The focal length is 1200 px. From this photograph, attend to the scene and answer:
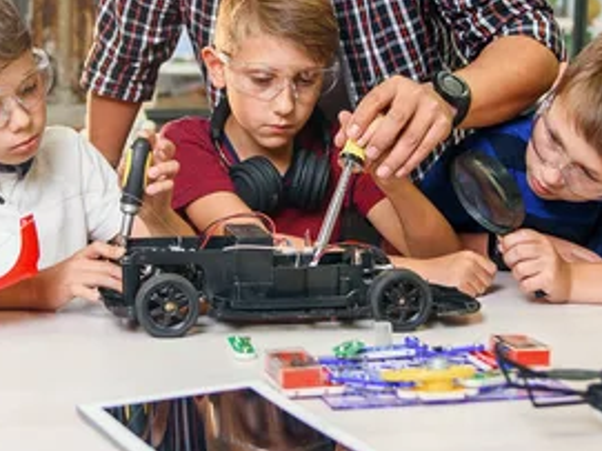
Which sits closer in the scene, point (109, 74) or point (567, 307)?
point (567, 307)

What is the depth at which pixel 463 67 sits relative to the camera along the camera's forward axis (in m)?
1.90

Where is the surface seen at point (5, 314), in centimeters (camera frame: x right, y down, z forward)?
(-34, 10, 139)

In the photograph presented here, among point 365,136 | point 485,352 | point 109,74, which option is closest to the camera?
point 485,352

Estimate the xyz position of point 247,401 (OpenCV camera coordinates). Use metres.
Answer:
(-0.05, 0.15, 1.05)

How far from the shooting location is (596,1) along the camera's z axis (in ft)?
13.4

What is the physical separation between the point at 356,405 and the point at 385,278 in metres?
0.28

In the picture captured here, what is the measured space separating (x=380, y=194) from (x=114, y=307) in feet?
2.24

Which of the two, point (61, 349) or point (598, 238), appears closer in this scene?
point (61, 349)

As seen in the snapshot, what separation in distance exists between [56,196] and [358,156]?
494 millimetres

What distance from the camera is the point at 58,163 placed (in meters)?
1.71

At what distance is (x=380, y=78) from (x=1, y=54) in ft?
2.33

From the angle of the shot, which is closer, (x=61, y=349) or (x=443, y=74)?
(x=61, y=349)

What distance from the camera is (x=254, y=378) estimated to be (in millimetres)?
1150

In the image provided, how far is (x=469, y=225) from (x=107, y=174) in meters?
0.56

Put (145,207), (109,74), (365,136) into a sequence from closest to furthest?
(365,136), (145,207), (109,74)

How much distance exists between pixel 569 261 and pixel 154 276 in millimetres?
646

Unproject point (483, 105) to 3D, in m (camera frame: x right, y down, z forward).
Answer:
(0.26, -0.17, 1.70)

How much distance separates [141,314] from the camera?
1282 millimetres

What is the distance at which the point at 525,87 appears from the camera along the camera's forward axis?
5.77 ft

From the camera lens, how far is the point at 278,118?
1.80 m

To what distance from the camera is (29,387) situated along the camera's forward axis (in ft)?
3.60

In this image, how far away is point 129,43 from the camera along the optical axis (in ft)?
6.89
